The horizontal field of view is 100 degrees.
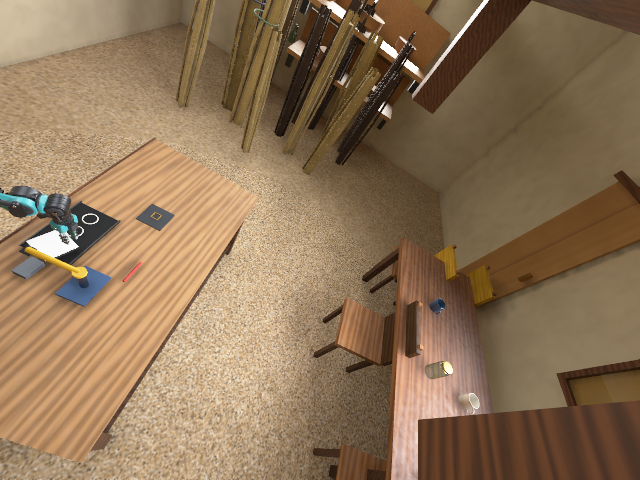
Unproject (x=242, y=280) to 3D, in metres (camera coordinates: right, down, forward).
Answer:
(-0.751, 0.392, 2.615)

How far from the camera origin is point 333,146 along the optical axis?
4.798 m

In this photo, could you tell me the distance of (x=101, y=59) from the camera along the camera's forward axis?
10.950 ft

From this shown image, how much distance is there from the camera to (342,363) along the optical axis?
2.628 m

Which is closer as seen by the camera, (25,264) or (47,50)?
(25,264)

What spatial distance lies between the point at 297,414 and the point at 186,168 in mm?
2120

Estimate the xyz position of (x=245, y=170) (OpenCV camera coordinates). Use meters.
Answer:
(-0.953, -0.889, 3.450)

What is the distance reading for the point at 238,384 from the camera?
2.124 metres

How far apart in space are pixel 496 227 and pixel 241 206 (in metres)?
3.599

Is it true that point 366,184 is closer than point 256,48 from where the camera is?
No

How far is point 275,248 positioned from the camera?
3003 millimetres

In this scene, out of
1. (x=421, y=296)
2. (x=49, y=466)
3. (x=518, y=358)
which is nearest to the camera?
(x=49, y=466)

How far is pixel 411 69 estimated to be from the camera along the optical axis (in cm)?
381.5

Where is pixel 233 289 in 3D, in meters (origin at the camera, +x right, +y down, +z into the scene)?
(-0.809, 0.463, 2.524)

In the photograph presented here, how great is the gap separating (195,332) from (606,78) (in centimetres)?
559.5

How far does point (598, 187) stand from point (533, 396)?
2256 millimetres

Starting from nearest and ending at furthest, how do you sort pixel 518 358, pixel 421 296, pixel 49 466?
pixel 49 466, pixel 421 296, pixel 518 358

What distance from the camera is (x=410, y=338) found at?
2.067 m

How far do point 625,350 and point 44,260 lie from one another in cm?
379.4

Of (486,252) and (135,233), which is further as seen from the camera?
(486,252)

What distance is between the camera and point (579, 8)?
4.179 feet

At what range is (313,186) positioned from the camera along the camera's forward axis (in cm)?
391.6

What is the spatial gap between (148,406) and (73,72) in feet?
11.875
